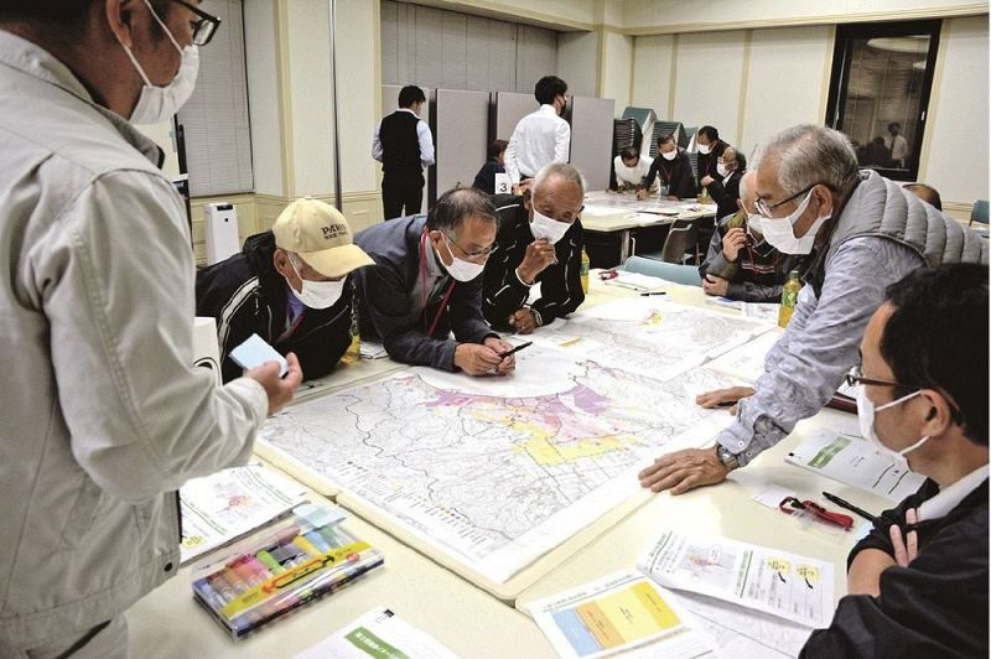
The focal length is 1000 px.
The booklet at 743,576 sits 1.50 m from the camera.
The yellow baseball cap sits 2.08 m from the camera.
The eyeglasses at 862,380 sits 1.40 m from the camera.
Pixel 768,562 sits 1.53 m from the camera.
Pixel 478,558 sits 1.53 m from the camera.
